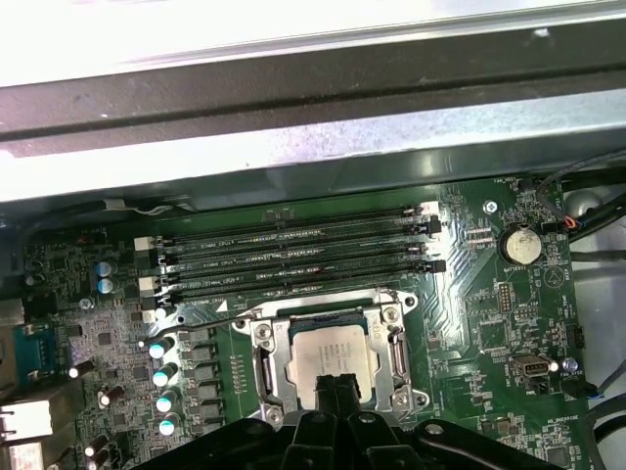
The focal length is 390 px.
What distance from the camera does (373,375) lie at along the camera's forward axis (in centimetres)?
20.9

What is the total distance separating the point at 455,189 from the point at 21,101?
20.2cm

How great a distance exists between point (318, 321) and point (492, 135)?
0.159 m

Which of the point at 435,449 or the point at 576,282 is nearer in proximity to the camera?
the point at 435,449

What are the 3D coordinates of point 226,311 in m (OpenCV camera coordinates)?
(-0.047, 0.039, 0.214)

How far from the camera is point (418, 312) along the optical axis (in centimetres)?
21.7

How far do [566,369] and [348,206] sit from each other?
0.511 feet

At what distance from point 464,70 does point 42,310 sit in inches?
8.85

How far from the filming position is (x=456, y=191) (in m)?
0.218

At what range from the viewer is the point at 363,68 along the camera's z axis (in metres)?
0.064

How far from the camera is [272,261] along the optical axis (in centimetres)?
21.3

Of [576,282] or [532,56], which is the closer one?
[532,56]

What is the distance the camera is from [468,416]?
218 mm

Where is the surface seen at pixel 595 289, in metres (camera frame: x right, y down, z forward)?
(0.174, 0.030, 0.236)

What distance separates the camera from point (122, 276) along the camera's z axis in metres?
0.212

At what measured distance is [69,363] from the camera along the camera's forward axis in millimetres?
211

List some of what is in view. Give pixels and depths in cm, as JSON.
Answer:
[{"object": "cpu", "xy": [332, 350], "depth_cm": 20.7}, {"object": "case wall", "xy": [292, 107], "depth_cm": 6.5}]

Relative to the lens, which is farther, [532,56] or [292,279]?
[292,279]
